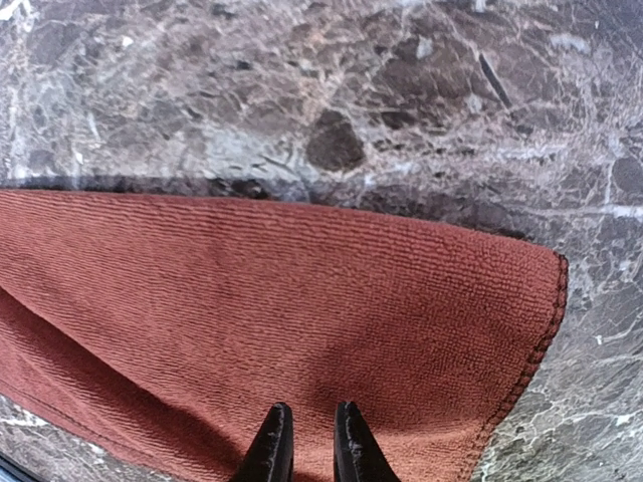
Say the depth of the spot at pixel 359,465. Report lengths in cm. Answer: 6.2 cm
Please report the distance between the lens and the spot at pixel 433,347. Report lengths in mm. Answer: 90 mm
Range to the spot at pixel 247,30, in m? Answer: 0.085 m
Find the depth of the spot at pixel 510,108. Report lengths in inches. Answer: 3.1 in
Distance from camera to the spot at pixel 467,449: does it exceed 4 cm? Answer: yes
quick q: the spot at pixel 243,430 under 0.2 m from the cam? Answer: yes
